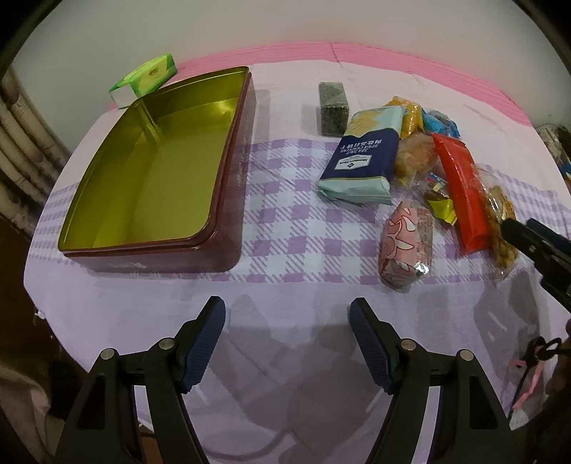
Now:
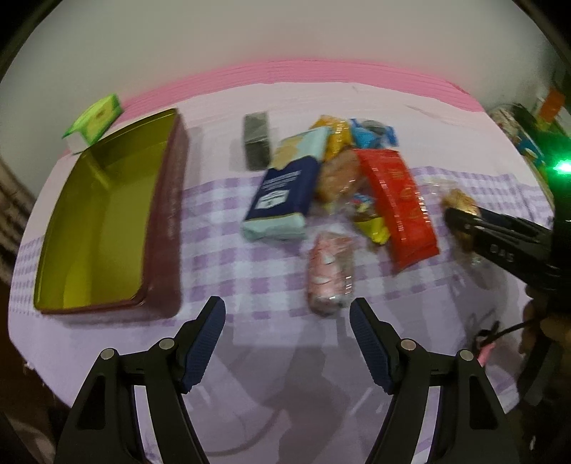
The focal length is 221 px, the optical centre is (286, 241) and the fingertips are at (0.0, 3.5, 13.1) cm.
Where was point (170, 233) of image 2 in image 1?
[239, 181]
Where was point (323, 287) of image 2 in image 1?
[405, 254]
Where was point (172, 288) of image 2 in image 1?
[231, 239]
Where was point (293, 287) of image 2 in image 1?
[366, 253]
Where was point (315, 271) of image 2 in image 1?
[398, 236]
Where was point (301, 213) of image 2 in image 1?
[385, 178]
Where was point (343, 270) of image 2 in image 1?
[423, 240]
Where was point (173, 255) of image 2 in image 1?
[239, 204]
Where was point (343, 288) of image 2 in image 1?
[423, 258]
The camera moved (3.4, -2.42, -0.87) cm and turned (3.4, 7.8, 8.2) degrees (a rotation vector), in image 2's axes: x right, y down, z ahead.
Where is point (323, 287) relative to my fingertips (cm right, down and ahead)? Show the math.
Same point in image 1: (405, 254)
Lens distortion: too large to triangulate
Estimated depth ≈ 13.9 cm
Right of the camera = (x − centre x) × depth / focal length = (323 − 286) × 13.9 / 221 = 2.3 cm
Down from the camera = (y − centre y) × depth / focal length = (287 − 241) × 13.9 / 221 = 2.9 cm
From the fingertips = (right, down, depth) − fingertips = (2.3, 2.9, 13.9) − (0.0, 3.5, 13.1) = (2.3, -0.6, 0.8) cm
Would closing now pinch that exact spot? maybe
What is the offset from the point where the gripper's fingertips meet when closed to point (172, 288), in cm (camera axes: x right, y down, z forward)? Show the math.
Same point in image 1: (231, 239)
Lens distortion: too large to triangulate
Estimated depth ≈ 15.3 cm
Right of the camera ≈ -8.9 cm
Down from the camera ≈ 3.7 cm
From the fingertips = (right, down, depth) − fingertips = (-8.9, 3.7, 15.3) − (0.0, 3.5, 13.1) = (-8.9, 0.2, 2.2) cm
Would closing now pinch that exact spot? no
